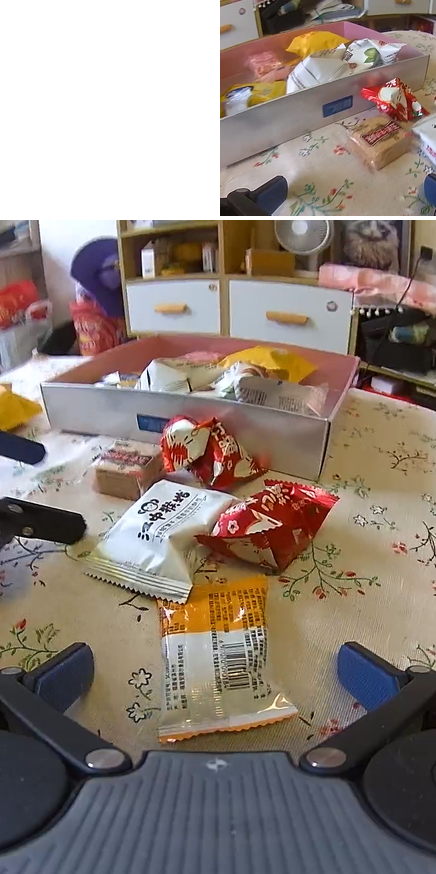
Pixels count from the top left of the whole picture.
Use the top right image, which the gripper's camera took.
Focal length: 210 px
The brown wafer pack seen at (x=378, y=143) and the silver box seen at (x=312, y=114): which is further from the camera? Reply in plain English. In terms of distance to the camera, between the brown wafer pack seen at (x=378, y=143) and the silver box seen at (x=312, y=114) the larger belongs to the silver box.
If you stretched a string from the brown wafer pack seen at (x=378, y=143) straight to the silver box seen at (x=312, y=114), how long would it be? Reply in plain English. The estimated distance from the silver box seen at (x=312, y=114) to the brown wafer pack seen at (x=378, y=143) is 6.5 cm.
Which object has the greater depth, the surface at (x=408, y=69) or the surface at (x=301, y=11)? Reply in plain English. Ranking the surface at (x=408, y=69) and the surface at (x=301, y=11) by depth, the farther comes out as the surface at (x=301, y=11).
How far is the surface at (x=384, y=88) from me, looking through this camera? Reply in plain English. Looking through the camera, the surface at (x=384, y=88) is about 18.3 cm away.
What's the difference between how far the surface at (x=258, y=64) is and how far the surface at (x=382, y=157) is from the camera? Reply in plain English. With the surface at (x=382, y=157) set to zero depth, the surface at (x=258, y=64) sits at 11.4 cm.
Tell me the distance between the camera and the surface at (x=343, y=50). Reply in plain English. The distance between the lens and the surface at (x=343, y=50) is 22.8 cm.
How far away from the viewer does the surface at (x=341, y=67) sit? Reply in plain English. The depth of the surface at (x=341, y=67) is 19.3 cm.
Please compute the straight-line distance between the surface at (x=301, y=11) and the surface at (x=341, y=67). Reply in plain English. Measured point to point, the surface at (x=301, y=11) and the surface at (x=341, y=67) are 86.9 cm apart.
